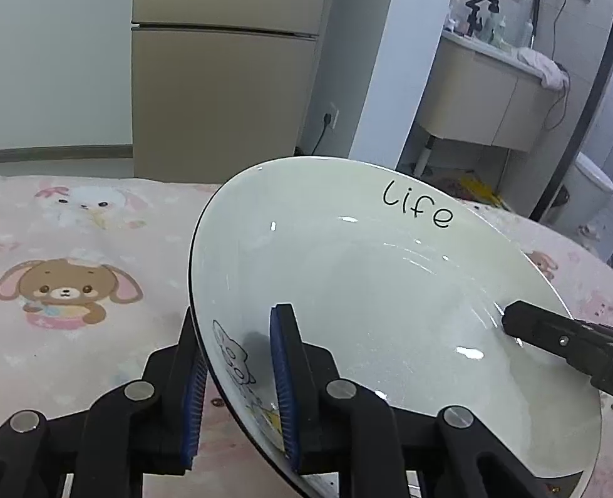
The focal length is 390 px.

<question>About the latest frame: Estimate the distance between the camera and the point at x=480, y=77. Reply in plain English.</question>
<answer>1312mm or so.</answer>
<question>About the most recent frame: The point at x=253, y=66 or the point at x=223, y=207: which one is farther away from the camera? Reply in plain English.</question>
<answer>Farther: the point at x=253, y=66</answer>
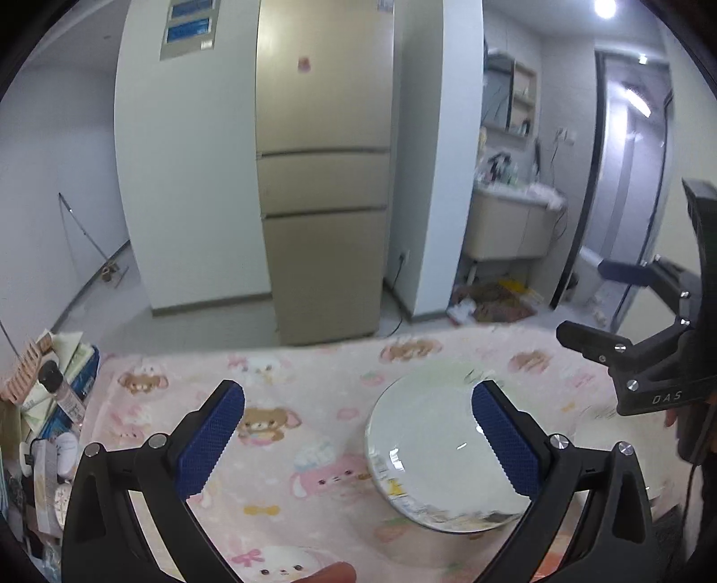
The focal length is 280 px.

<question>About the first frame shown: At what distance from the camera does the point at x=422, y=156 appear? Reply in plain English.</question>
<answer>Somewhere near 1996mm.</answer>
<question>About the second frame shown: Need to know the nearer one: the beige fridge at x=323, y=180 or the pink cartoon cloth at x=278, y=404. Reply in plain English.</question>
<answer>The pink cartoon cloth is closer.</answer>
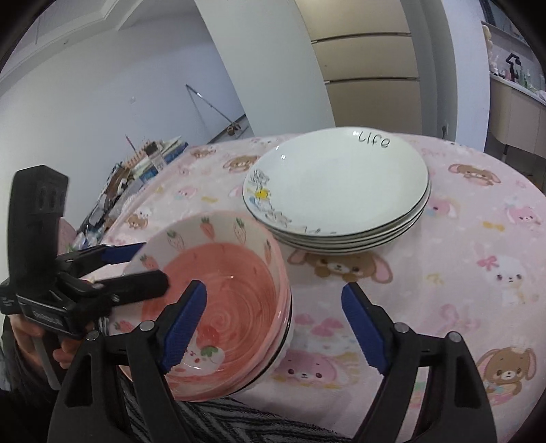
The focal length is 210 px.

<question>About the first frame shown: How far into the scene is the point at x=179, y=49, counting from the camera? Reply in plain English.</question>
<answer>The depth is 884mm.</answer>
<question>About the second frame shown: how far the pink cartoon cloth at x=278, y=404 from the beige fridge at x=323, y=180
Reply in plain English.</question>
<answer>897mm</answer>
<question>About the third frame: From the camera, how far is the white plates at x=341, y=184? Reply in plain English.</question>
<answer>About 253mm from the camera.</answer>
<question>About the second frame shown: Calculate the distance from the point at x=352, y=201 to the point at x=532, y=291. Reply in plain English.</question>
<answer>1806mm or so.</answer>
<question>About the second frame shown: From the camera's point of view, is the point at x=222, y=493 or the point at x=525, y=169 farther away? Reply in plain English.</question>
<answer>The point at x=525, y=169.</answer>
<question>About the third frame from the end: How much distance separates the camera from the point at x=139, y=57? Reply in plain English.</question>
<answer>It's roughly 865mm from the lens.</answer>
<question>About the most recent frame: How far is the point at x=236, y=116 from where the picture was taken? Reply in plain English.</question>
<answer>Approximately 3302mm.</answer>
